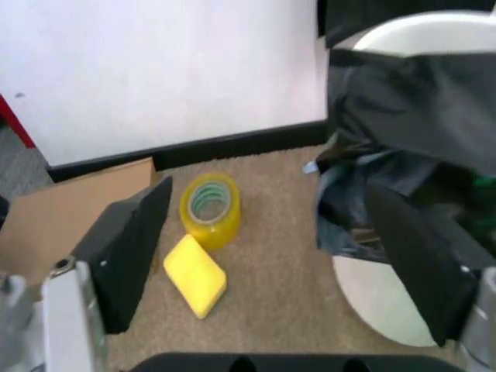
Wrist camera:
In the real world, how wide is the yellow tape roll? Roughly is fine. Spell it out.
twelve centimetres
